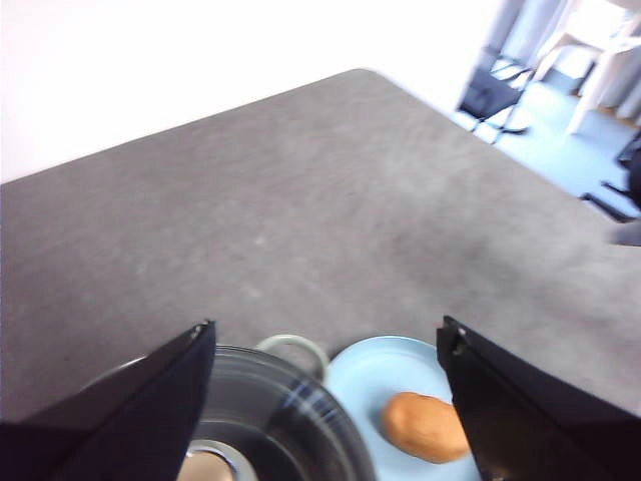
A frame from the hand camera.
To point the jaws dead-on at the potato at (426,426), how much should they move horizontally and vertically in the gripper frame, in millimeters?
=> Right by 95 millimeters, down by 252 millimeters.
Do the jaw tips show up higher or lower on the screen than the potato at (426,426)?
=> Higher.
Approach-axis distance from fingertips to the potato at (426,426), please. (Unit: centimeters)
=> 23.8 centimeters.
